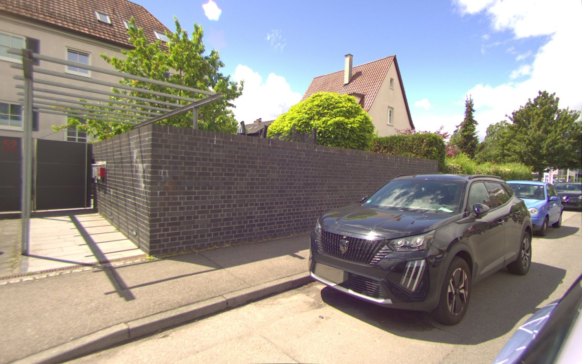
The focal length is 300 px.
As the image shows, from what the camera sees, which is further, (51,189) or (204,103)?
(51,189)

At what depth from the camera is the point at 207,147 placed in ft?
17.0

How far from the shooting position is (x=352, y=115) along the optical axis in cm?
959

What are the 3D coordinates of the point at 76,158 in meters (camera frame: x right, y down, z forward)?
(-6.09, -0.55, 8.71)

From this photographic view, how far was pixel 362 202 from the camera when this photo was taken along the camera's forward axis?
4.58m

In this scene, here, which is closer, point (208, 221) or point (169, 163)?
point (169, 163)

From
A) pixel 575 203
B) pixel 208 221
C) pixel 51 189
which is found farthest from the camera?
pixel 575 203

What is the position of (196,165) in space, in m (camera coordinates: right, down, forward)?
(-1.52, -0.22, 5.07)

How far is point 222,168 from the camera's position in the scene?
17.7 feet

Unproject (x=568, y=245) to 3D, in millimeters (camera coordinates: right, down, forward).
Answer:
(6299, 1441, 6729)

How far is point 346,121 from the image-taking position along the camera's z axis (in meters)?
9.27

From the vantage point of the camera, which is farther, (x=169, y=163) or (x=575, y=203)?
(x=575, y=203)

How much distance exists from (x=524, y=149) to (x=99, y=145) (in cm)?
3249

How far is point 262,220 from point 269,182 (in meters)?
0.74

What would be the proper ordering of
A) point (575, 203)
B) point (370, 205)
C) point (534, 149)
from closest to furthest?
point (370, 205), point (575, 203), point (534, 149)

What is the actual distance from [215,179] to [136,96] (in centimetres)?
256

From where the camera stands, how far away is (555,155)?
83.8ft

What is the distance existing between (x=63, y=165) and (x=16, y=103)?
26.4 ft

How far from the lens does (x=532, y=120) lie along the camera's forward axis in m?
27.4

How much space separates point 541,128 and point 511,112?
3327 mm

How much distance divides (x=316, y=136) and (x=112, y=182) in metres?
5.59

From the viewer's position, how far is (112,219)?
22.7 feet

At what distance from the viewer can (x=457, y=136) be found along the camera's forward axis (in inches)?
822
